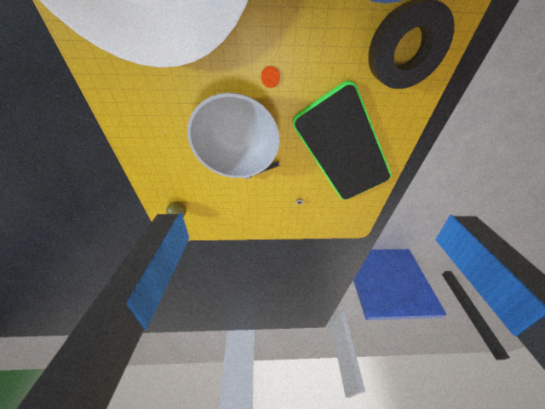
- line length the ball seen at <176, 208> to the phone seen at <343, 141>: 0.243 metres
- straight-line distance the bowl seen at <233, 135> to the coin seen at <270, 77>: 0.074 metres
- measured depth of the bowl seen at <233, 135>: 0.259 metres
